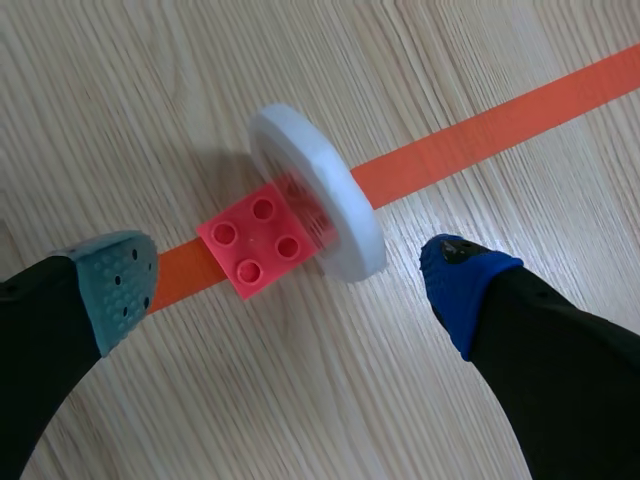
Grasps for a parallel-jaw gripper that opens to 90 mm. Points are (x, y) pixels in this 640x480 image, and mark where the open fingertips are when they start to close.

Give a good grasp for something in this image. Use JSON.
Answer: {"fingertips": [[271, 224], [359, 168]]}

